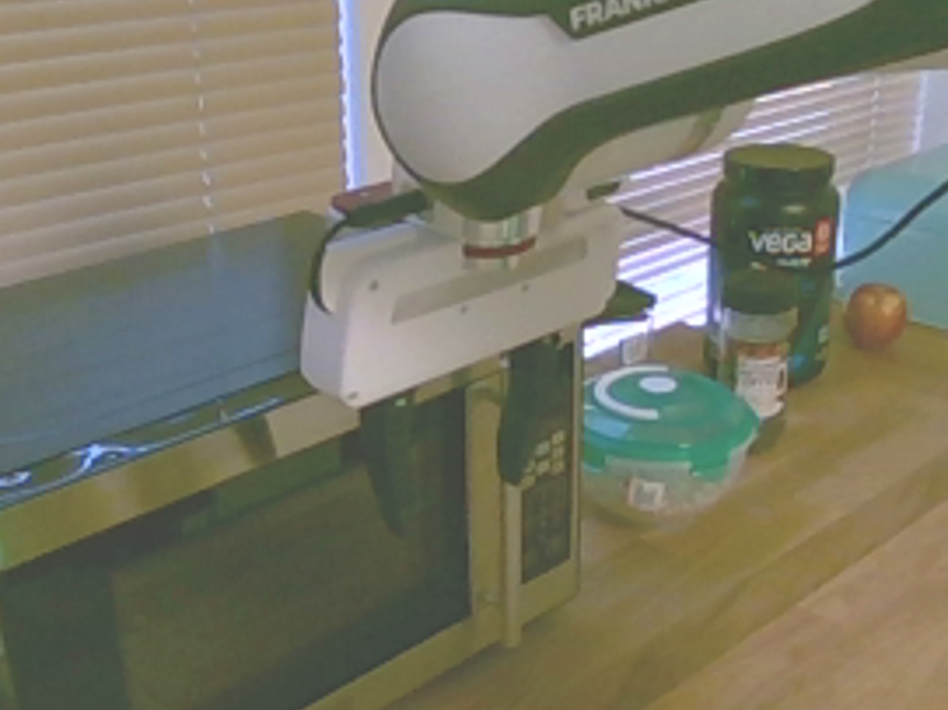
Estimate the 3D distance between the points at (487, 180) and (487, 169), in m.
0.005
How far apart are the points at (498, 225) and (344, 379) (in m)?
0.104
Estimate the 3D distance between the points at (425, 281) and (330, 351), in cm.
6.0
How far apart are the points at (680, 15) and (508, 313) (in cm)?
28.8
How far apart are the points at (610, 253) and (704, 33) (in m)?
0.313
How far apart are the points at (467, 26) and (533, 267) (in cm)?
23.9
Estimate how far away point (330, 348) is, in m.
0.666
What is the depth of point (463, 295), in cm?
70.6
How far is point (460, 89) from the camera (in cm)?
51.6
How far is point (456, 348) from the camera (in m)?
0.718
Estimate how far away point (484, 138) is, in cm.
52.0
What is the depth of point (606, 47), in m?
0.482
